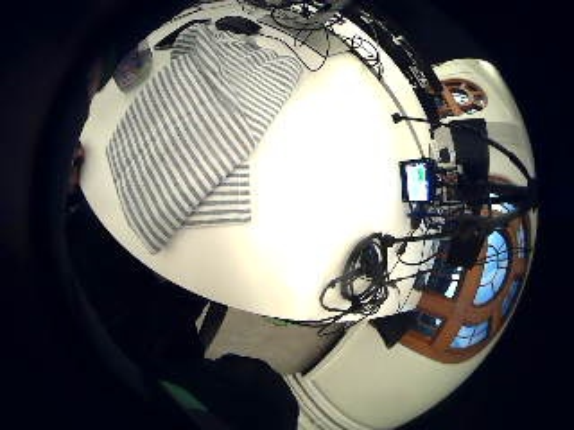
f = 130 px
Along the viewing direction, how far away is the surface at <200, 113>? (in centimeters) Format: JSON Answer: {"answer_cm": 11.9}
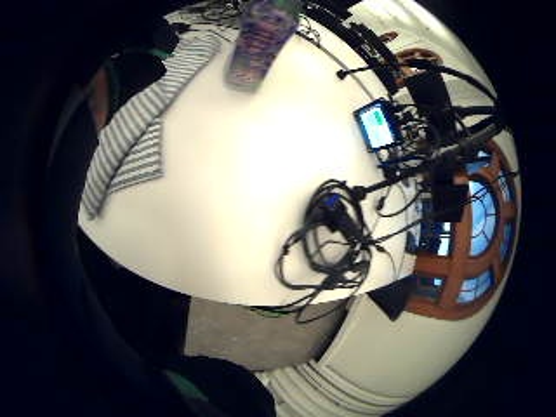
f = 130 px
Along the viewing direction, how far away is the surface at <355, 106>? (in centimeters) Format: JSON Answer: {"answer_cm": 33.6}
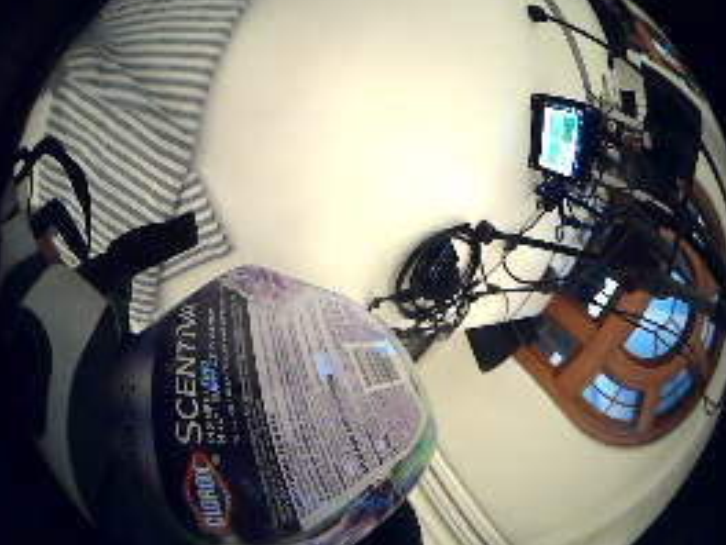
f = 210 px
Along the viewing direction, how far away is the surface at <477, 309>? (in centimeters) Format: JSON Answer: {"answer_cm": 51.5}
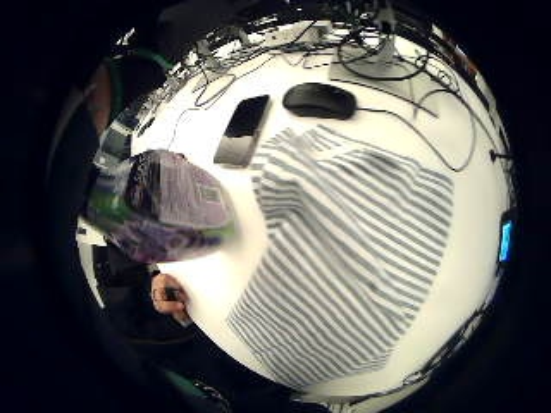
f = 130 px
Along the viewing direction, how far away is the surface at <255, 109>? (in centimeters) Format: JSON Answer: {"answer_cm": 17.5}
